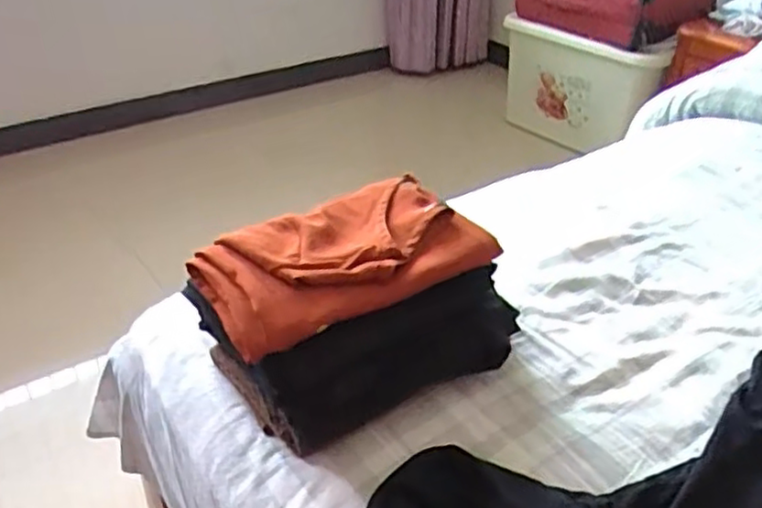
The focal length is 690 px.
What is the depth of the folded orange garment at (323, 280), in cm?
66.3
